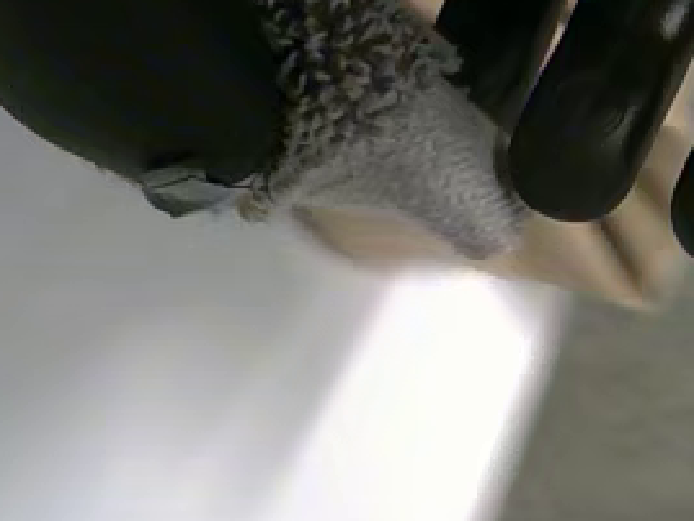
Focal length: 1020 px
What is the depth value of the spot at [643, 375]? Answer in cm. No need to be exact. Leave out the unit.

92

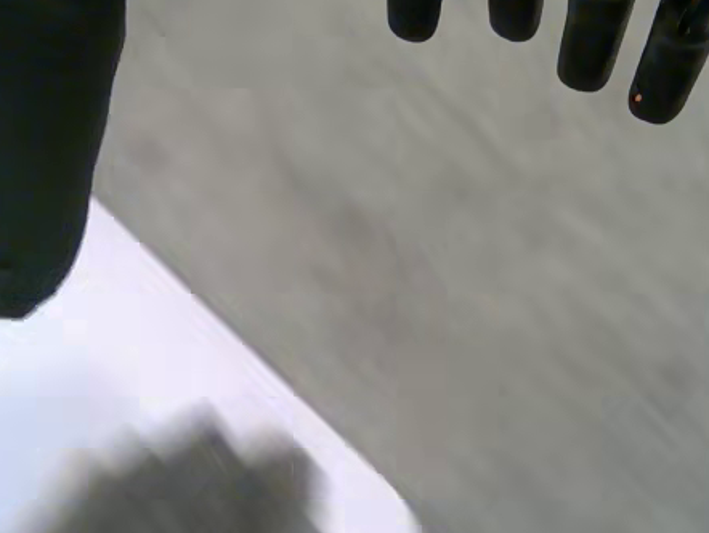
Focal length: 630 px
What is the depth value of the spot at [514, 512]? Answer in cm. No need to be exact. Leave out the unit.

61

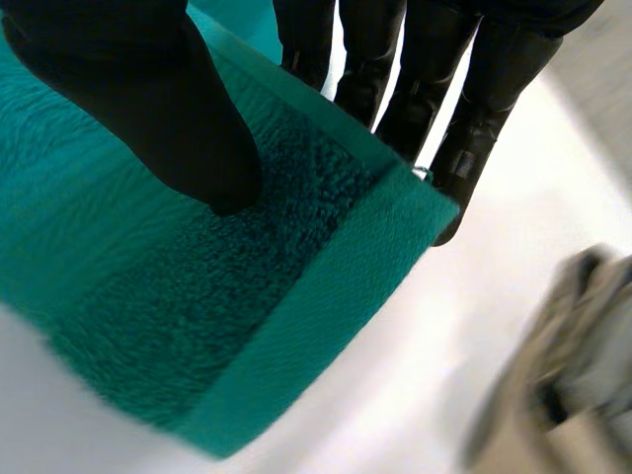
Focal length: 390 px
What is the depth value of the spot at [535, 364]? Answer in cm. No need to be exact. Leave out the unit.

24

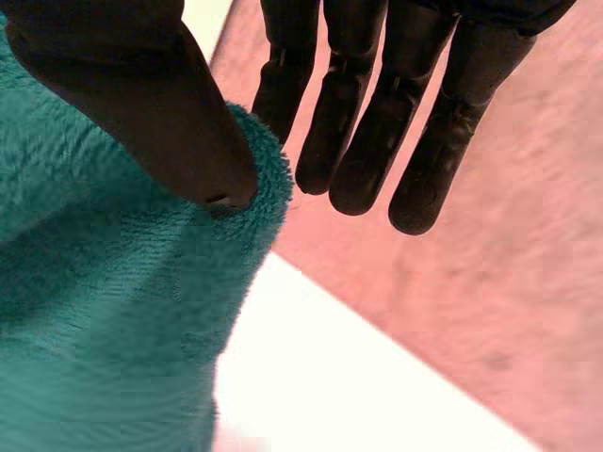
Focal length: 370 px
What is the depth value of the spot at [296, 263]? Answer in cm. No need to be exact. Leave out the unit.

72

